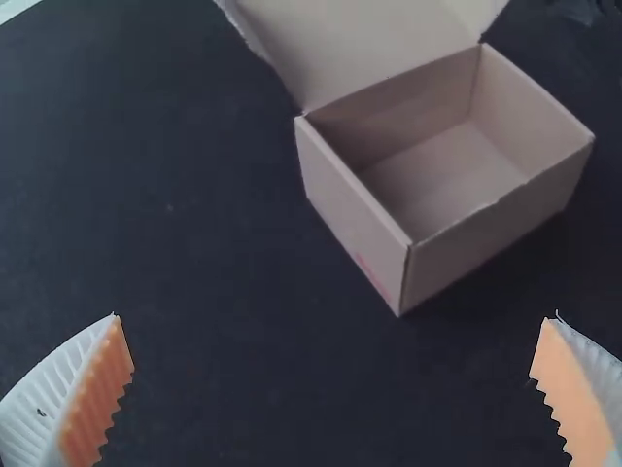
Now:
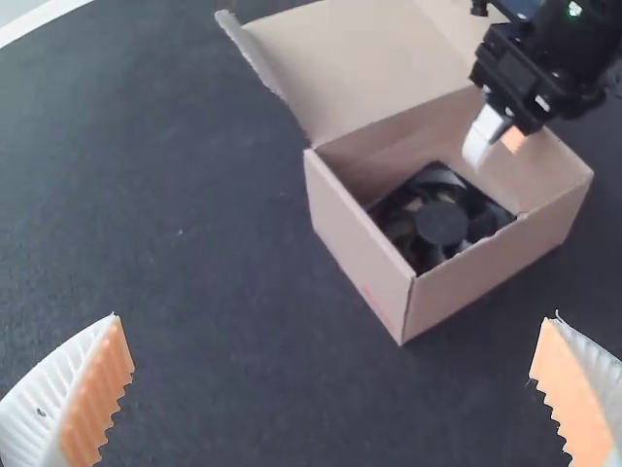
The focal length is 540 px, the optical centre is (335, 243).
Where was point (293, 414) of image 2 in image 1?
[289, 392]
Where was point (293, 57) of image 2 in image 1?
[282, 22]
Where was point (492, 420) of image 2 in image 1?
[495, 395]
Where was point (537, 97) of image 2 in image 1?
moved
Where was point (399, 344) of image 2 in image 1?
[397, 316]
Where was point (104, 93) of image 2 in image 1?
[91, 68]
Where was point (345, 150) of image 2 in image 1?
[338, 115]
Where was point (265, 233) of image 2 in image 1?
[257, 203]
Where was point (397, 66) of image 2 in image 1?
[390, 29]
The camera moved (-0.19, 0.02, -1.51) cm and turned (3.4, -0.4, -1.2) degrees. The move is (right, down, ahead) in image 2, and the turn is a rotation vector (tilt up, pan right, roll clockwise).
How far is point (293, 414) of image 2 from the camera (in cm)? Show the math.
Match in image 1: (289, 392)
Lens distortion: too large to triangulate
Depth by eye ~ 34.8 cm
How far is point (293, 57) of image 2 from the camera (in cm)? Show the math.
Match in image 1: (282, 22)
Lens distortion: too large to triangulate
Depth by eye ~ 39.1 cm
